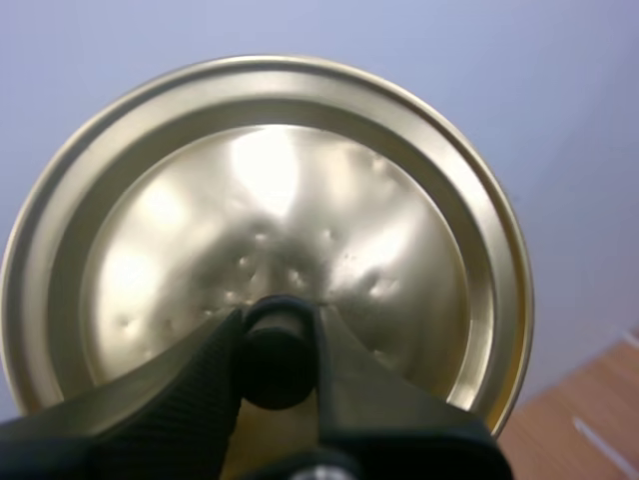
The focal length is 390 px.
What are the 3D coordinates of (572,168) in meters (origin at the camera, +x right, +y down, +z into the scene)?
(0.275, -0.078, 0.429)

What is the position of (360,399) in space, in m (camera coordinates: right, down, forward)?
(0.006, 0.026, 0.064)

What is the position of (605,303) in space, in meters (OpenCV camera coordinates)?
(0.400, 0.093, 0.551)

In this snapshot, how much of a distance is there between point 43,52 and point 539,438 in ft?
2.280

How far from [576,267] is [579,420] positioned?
22.9 centimetres

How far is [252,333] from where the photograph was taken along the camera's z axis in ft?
0.365

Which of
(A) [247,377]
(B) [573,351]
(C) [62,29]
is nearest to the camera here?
(A) [247,377]

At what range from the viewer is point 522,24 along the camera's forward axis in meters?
0.340

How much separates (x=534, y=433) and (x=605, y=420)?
0.307 ft

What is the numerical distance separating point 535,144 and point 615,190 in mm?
155

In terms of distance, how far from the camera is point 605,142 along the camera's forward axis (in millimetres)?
431

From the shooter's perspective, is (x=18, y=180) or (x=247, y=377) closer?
(x=247, y=377)

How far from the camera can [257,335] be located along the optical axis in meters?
0.110

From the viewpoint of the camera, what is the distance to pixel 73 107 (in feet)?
0.820

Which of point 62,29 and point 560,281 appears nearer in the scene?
point 62,29

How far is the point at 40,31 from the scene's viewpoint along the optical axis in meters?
0.233

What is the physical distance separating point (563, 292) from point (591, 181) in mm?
151

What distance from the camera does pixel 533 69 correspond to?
362mm

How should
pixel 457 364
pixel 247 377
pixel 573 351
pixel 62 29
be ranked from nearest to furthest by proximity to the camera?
pixel 247 377 → pixel 457 364 → pixel 62 29 → pixel 573 351

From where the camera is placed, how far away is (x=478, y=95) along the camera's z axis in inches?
13.89

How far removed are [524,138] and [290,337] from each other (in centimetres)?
37.5

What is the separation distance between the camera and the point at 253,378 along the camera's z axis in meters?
0.111

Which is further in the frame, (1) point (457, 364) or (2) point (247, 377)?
(1) point (457, 364)
